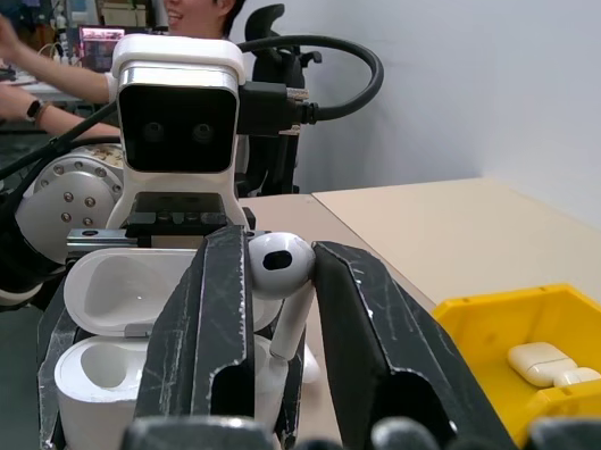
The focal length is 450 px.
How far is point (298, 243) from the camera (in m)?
0.098
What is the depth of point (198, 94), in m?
0.143
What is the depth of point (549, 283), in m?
0.531
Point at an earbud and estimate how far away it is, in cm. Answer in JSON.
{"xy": [281, 264], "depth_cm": 9.6}
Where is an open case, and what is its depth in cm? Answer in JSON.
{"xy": [123, 376], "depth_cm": 11.6}
